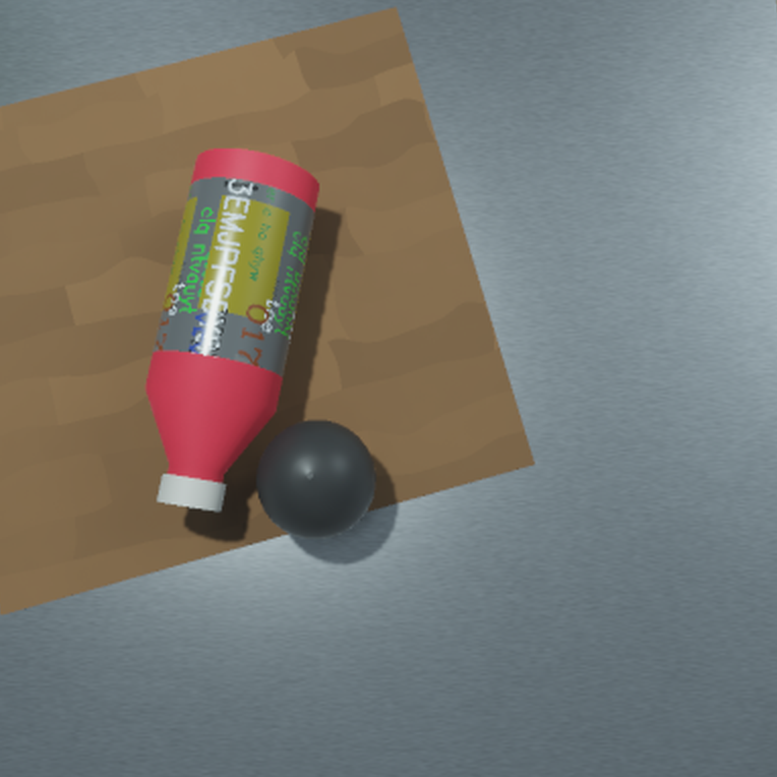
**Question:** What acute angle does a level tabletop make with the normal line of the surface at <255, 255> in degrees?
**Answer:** 65°

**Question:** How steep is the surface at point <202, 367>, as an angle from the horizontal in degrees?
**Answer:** 1°

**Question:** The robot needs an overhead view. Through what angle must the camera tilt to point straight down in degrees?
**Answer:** 9°

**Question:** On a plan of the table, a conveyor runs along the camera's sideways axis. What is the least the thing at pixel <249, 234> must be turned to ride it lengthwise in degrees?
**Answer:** 80°

